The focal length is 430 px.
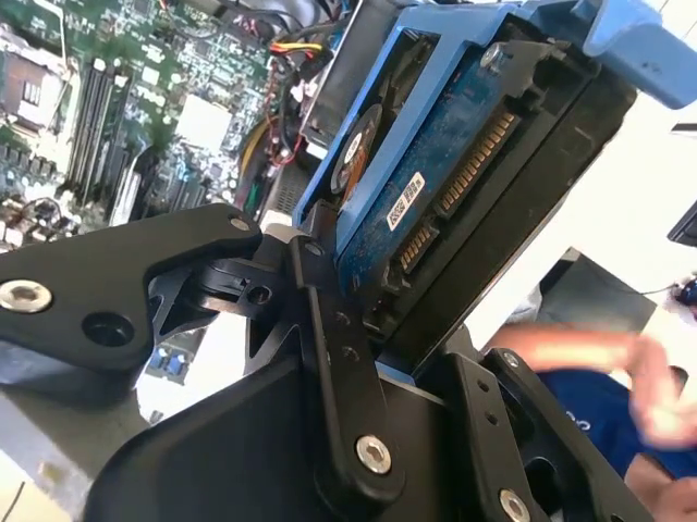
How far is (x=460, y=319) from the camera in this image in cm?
10.4

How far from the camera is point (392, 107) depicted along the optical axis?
0.146m

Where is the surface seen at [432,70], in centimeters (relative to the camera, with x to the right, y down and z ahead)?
(2.4, -5.2, 11.7)

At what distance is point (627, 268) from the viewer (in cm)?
68.1

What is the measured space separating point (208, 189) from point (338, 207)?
35.9cm

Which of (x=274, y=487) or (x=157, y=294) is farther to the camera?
(x=157, y=294)

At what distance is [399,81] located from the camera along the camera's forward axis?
5.89 inches

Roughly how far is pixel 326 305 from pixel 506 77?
2.42 inches

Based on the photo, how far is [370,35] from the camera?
0.308 m

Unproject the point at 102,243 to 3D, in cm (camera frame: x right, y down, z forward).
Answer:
(-4.6, -0.3, 8.0)

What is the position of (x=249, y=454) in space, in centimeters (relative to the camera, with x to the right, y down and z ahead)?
(-1.4, 2.9, 6.4)

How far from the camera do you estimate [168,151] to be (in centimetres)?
45.2

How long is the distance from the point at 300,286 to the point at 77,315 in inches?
1.74

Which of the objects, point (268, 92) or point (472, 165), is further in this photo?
point (268, 92)

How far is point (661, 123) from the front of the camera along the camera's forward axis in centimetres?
46.9

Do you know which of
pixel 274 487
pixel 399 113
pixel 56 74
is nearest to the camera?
pixel 274 487

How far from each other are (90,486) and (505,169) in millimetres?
89

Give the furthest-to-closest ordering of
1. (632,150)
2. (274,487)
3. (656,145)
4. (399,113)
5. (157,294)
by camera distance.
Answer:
(656,145) > (632,150) > (399,113) > (157,294) > (274,487)

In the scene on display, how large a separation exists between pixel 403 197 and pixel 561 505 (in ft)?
0.251

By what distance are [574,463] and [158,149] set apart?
1.521 ft

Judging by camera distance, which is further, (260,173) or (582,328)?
(582,328)

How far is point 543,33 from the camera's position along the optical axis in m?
0.094

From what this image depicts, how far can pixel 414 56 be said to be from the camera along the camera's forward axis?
143 millimetres
